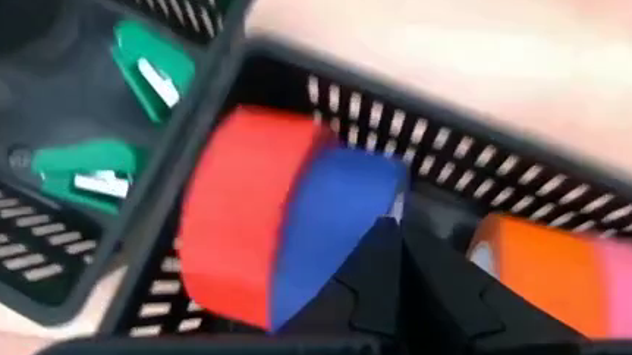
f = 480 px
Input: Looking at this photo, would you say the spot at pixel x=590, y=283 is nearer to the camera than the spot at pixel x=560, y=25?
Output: Yes
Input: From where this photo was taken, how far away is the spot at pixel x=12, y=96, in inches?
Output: 7.8 in
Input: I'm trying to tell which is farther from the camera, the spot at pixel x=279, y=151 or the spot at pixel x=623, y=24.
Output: The spot at pixel x=623, y=24
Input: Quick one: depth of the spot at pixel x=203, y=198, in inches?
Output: 4.8 in
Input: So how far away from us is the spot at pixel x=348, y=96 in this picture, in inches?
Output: 5.1 in
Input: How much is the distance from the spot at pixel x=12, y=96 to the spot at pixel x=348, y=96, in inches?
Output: 5.8 in
